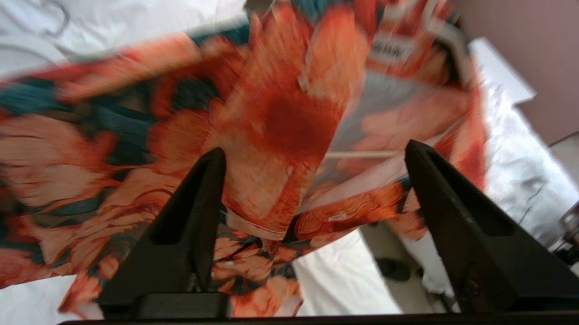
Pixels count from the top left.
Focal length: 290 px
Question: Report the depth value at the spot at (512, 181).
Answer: 1171 millimetres.

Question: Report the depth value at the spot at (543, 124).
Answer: 2029 millimetres.

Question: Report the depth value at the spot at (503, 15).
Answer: 2037 millimetres.

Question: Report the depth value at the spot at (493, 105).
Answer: 1417 millimetres.

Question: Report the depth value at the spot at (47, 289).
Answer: 502 millimetres.

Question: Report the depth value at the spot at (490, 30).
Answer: 2125 millimetres.

